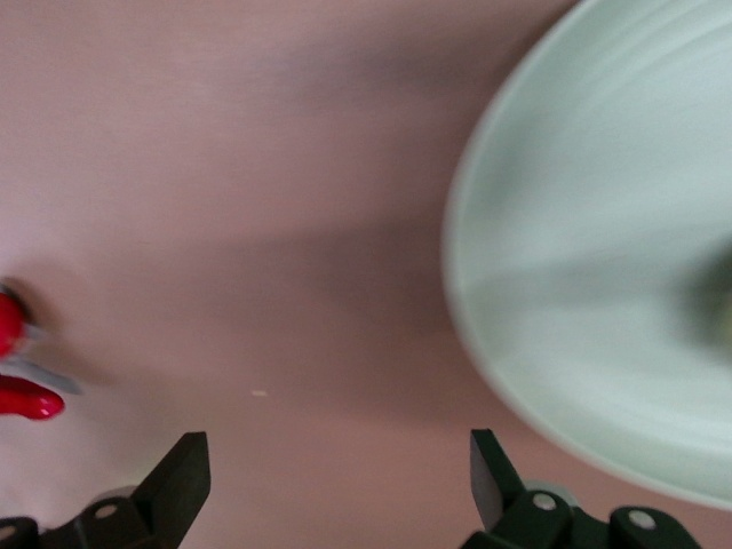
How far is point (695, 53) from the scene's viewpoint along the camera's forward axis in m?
0.141

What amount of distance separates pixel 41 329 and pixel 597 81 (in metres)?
0.514

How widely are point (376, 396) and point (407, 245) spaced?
116 mm

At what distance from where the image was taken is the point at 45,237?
0.357 metres

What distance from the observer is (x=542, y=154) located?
0.557 feet

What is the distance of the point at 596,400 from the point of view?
8.36 inches

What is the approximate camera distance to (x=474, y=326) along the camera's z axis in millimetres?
205

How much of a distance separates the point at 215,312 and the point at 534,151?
0.239 meters

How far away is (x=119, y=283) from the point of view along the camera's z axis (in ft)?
1.136

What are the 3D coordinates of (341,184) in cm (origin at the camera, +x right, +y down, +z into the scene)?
(-1.4, -4.6, 22.3)

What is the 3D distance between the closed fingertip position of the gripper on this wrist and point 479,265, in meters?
0.093

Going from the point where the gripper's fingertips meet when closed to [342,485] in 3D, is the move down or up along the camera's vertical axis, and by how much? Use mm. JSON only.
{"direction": "down", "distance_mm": 111}

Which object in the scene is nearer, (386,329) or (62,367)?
(386,329)

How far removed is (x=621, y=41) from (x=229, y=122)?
179 mm

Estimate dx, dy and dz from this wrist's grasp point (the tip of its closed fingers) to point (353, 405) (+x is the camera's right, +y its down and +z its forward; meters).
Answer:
(0.001, 0.029, 0.140)

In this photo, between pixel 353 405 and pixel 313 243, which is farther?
pixel 353 405

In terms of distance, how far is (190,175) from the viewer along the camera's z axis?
26.1 centimetres

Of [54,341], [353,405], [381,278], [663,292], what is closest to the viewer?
[663,292]

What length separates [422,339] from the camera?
0.823ft

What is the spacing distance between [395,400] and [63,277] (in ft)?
0.997

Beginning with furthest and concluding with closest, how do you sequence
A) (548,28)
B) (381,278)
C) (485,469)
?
(381,278) → (548,28) → (485,469)

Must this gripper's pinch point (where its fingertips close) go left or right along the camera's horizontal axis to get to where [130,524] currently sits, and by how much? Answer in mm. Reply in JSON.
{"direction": "left", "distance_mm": 42}

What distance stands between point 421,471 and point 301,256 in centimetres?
17.5

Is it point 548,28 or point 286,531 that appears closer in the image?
point 548,28

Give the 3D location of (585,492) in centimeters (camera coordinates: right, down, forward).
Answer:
(12.7, 12.7, 25.8)

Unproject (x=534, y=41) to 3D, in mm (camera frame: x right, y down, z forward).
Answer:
(60, -86, 160)

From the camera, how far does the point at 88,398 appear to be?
1.563 feet
